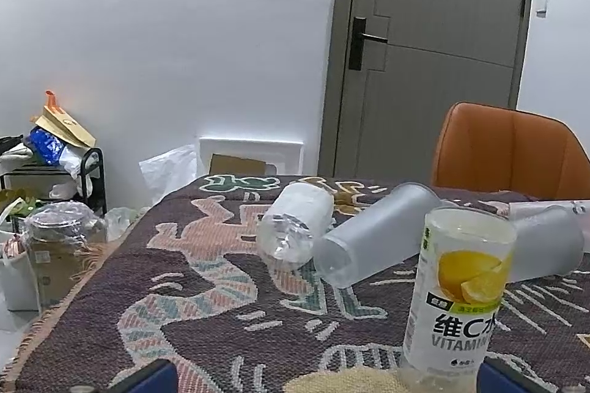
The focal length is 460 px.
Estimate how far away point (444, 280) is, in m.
0.273
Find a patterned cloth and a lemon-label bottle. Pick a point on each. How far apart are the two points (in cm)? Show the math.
Patterned cloth: pixel (288, 387), depth ≈ 30.9 cm
Lemon-label bottle: pixel (468, 247), depth ≈ 26.3 cm
Difference in the image plane ≈ 14.8 cm
Depth difference = 30.9 - 26.3 = 4.6 cm
Straight-line distance = √(difference in the image plane² + depth difference²) = √(14.8² + 4.6²) = 15.5 cm
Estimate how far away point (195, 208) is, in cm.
60.2
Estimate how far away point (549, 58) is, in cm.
158.0
